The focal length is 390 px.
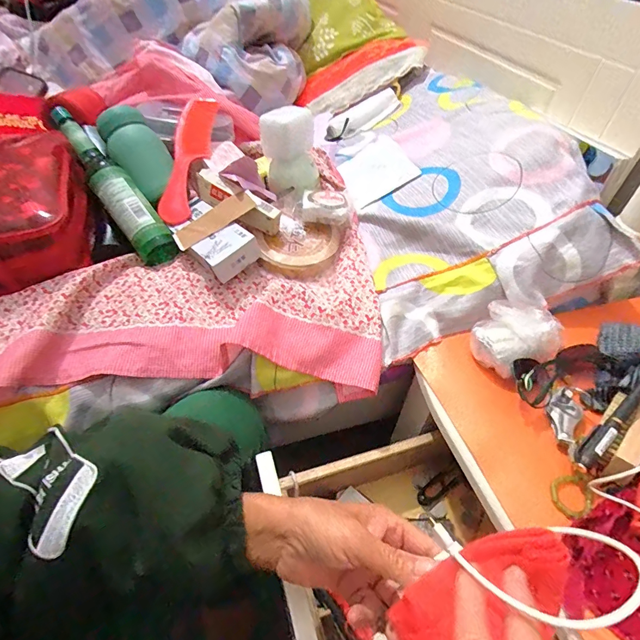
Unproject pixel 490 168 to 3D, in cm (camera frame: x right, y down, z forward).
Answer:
(23.6, -21.0, 54.2)

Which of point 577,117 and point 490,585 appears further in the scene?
point 577,117

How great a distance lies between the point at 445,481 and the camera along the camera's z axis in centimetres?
49.6

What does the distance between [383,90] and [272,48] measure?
0.227 m

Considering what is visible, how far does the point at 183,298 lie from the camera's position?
44.7 centimetres

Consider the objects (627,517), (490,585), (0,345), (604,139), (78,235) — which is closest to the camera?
(490,585)

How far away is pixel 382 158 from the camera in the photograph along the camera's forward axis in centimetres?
64.6

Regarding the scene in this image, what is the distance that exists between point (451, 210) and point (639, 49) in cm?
30.3

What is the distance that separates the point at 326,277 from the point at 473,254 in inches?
7.44

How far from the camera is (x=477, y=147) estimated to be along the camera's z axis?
0.566 metres

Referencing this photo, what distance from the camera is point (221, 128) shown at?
59.2 cm

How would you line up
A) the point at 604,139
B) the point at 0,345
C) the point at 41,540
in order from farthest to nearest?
the point at 604,139
the point at 0,345
the point at 41,540

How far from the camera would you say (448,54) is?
74.7 centimetres

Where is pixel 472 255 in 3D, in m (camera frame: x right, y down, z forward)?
(0.193, -0.082, 0.496)

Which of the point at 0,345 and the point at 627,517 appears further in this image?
the point at 0,345

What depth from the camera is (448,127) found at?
2.057ft

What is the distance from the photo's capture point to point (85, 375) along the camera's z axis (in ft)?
1.310

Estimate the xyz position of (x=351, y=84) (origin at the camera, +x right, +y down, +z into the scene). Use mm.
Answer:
(62, -470, 779)

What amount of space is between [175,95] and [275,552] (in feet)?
2.155

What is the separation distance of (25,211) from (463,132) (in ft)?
1.963

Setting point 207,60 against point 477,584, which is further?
point 207,60

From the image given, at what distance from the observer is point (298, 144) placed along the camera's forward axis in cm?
54.3

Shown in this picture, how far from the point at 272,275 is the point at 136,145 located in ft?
1.023
